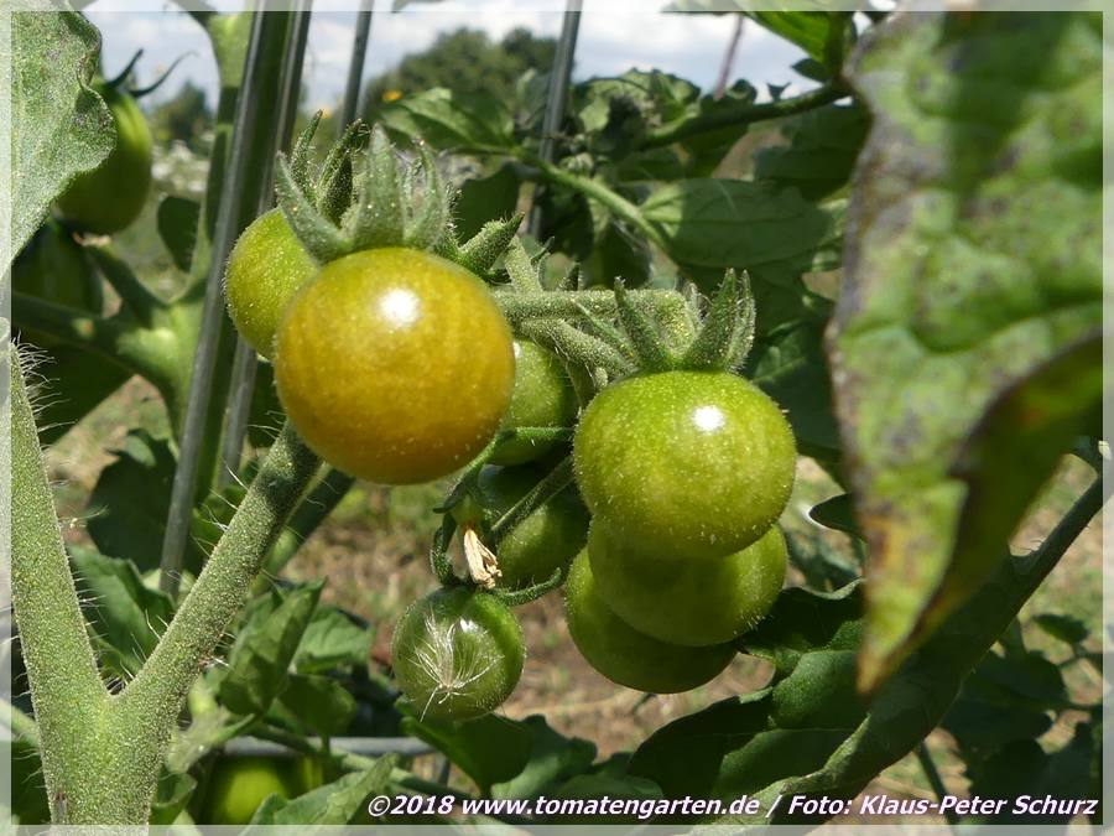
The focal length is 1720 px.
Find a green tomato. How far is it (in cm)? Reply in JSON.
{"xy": [394, 365], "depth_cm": 18.4}
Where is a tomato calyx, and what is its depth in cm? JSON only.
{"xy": [378, 203], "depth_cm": 19.5}
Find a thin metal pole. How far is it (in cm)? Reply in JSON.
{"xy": [213, 304], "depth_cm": 31.0}
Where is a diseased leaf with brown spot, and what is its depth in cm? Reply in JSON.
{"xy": [958, 285], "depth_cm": 14.9}
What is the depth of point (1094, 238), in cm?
14.8
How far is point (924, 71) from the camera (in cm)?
15.5
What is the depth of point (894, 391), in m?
0.148
